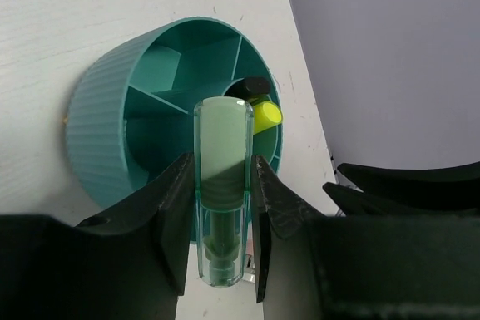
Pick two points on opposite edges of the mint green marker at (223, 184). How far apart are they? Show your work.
Actual span ≈ 8.6 cm
Edge pixels: (223, 95), (223, 286)
Span in pixels = 286 - 95 = 191 px
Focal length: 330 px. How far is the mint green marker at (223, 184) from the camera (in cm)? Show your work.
Depth = focal length · actual span / span in pixels = 330 · 8.6 / 191 = 14.9 cm
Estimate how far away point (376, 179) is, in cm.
28.1
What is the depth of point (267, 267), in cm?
6.6
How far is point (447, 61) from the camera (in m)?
0.45
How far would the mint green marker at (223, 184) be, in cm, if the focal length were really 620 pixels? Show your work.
Depth = focal length · actual span / span in pixels = 620 · 8.6 / 191 = 27.9 cm
